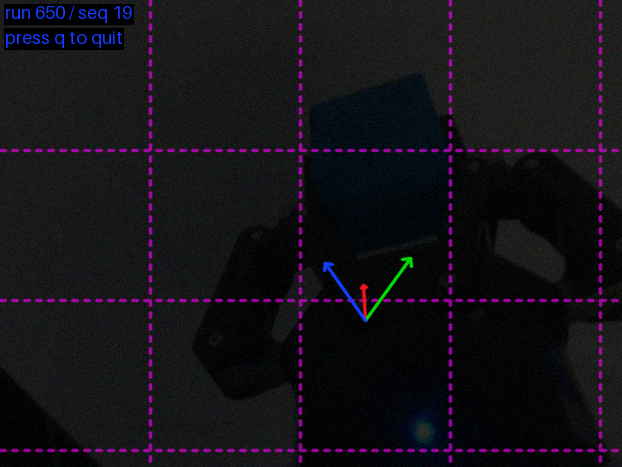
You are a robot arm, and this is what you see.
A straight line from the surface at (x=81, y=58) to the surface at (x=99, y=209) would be 12.7 centimeters long.
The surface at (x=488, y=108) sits 41.6 centimeters from the camera.
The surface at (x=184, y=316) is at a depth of 56.0 centimeters.
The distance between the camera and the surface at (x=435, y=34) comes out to 37.9 centimeters.
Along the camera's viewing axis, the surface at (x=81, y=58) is 38.5 centimeters out.
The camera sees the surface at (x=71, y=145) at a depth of 42.9 centimeters.
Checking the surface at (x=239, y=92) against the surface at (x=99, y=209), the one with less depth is the surface at (x=239, y=92).
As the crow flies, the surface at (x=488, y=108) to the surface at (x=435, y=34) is 7.0 centimeters.
